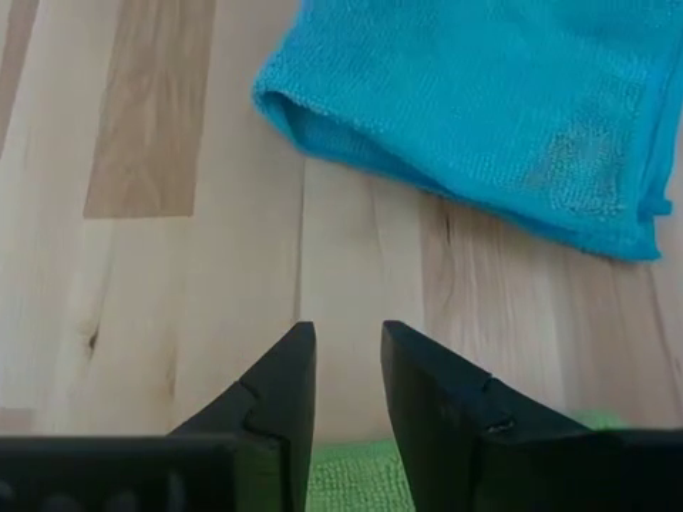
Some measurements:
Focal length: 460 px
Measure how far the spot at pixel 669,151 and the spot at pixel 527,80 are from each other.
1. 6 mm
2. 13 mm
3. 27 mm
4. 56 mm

4.

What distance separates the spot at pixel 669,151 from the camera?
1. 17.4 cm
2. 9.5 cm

1.

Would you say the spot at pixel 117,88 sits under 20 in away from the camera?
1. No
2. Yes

2.

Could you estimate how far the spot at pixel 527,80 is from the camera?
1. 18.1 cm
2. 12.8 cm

1.

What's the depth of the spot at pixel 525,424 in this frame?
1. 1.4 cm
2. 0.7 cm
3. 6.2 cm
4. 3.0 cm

3.

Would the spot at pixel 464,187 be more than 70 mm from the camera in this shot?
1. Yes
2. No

1.

